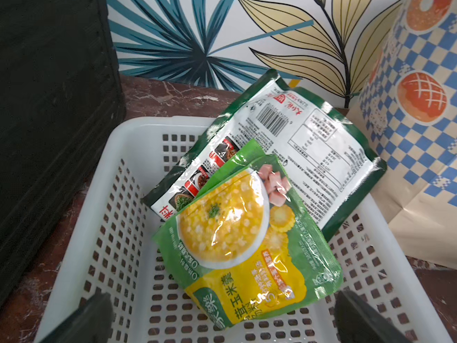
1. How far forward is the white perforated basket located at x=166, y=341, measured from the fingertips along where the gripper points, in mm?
Around 68 mm.
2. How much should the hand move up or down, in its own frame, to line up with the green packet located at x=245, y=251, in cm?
7.5 cm down.
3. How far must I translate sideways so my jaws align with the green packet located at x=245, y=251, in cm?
2.1 cm right.
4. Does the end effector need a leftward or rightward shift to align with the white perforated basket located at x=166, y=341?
Left.
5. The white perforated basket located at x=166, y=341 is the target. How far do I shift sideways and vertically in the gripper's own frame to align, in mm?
54 mm left; 153 mm down.
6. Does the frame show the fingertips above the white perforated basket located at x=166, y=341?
Yes.
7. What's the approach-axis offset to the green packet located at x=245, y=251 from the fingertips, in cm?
Around 9.9 cm.
